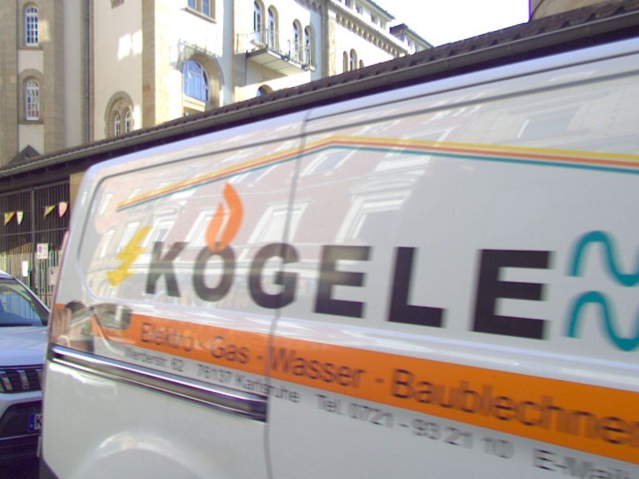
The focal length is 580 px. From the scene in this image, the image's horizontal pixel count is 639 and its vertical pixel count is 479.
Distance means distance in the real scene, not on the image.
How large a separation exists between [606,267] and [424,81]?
589 millimetres

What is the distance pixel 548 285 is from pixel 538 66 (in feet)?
1.43

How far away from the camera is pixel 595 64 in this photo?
109 cm

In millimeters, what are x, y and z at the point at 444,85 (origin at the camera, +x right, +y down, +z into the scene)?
(287, -352, 1427)

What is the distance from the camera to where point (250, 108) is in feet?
4.91

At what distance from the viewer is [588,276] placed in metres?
1.10

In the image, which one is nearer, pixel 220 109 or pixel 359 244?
pixel 359 244

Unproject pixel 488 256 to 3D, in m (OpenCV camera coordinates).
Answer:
(0.34, 0.03, 1.26)

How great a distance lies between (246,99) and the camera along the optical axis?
67.9 inches

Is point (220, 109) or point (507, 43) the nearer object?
point (507, 43)

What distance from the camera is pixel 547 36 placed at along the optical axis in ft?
3.78

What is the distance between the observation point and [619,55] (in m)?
1.25

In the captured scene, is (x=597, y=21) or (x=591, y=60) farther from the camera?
(x=591, y=60)

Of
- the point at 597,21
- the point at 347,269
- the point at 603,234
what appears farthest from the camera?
the point at 347,269

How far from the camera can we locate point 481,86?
1.24 meters

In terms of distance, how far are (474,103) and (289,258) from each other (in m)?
0.54

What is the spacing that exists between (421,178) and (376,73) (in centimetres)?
26

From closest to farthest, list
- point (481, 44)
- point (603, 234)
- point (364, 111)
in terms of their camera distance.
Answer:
point (603, 234)
point (481, 44)
point (364, 111)

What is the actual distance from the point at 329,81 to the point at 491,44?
354mm

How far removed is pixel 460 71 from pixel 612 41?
1.13 ft

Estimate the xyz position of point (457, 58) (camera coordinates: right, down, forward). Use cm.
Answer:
(30, -40, 137)

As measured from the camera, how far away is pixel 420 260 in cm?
134

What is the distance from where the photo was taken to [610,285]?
3.63ft
